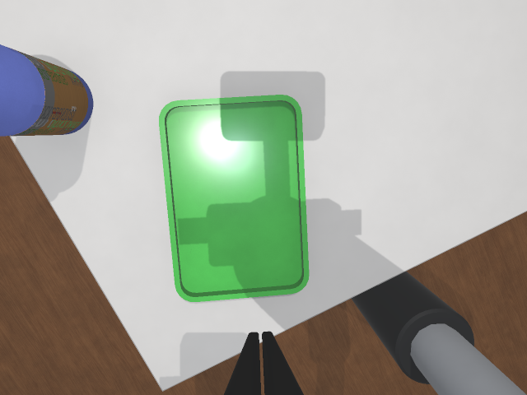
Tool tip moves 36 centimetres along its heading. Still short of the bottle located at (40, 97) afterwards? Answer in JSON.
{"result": false}
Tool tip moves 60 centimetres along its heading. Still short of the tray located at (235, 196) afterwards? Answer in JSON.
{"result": false}
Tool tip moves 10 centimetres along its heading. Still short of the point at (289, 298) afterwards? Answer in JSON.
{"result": true}
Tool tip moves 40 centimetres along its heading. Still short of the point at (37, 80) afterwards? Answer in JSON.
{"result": false}
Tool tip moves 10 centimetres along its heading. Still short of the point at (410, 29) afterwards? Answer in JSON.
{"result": true}
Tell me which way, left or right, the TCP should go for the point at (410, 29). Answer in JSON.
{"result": "right"}
